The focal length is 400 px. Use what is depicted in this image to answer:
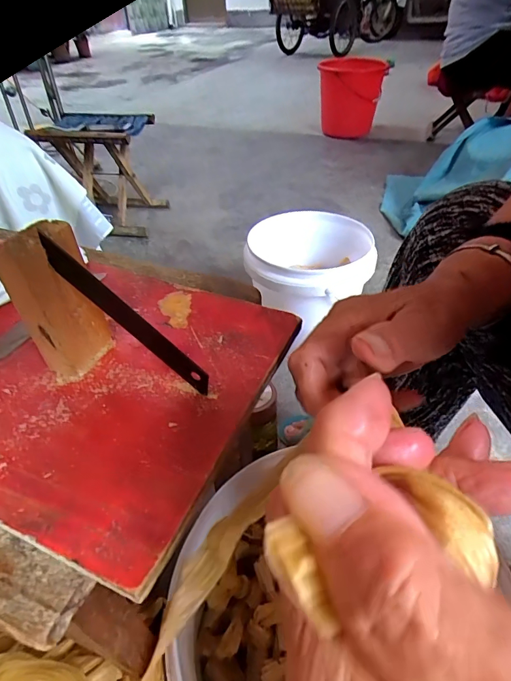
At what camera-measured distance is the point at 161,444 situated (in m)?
0.183

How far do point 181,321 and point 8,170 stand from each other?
1.321 ft

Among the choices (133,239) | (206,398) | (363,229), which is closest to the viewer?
(206,398)

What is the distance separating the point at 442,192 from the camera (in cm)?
130.1

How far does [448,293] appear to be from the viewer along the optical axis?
0.229 meters

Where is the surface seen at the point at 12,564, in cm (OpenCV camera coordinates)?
(-9.6, 8.8, 15.9)

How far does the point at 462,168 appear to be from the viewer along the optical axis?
1241mm

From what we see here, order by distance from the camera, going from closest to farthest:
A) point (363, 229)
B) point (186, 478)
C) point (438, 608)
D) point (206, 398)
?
point (438, 608), point (186, 478), point (206, 398), point (363, 229)

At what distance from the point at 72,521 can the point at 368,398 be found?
12.7 cm

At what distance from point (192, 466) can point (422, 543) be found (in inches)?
4.72

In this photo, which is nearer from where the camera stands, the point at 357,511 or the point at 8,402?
the point at 357,511

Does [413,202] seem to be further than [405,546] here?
Yes

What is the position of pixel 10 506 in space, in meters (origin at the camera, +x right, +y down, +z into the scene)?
(-0.100, 0.068, 0.164)

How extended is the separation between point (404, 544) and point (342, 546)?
0.43 inches

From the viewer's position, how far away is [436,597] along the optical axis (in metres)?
0.062

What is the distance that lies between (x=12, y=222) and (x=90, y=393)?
0.416m

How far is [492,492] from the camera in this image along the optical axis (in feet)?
0.344

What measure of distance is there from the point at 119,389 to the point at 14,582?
0.089 meters

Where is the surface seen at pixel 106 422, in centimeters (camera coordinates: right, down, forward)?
(-7.2, 4.0, 19.4)

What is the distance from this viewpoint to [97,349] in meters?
0.224

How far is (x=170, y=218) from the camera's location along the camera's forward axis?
132.4 centimetres

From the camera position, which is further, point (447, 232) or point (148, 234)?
point (148, 234)

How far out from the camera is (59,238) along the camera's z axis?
18.2 cm
